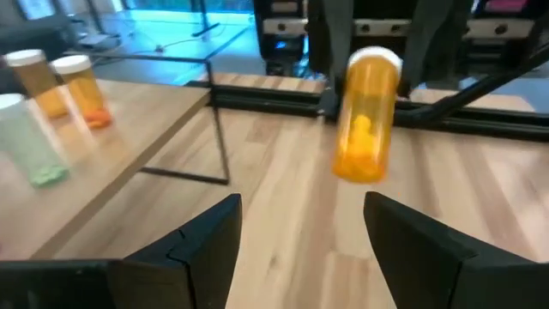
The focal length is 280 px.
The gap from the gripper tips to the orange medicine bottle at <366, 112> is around 0.050 metres.
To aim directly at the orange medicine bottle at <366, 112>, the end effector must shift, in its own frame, up.
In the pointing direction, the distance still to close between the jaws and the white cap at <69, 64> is 0.139 metres.
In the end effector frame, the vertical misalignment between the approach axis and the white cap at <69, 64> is 0.050 metres up.
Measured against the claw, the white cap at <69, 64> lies left.
